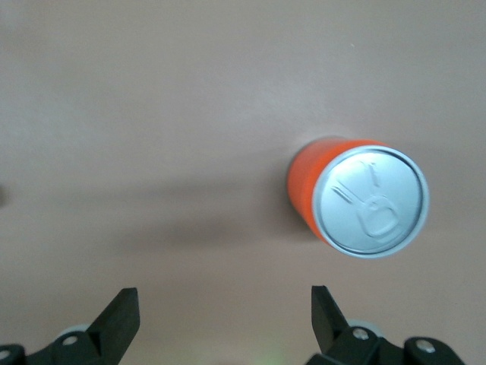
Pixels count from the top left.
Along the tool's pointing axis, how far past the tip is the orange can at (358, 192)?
approx. 10.2 inches
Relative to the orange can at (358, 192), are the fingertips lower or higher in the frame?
lower
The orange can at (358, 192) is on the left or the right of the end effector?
right
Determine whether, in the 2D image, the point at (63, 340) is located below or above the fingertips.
below
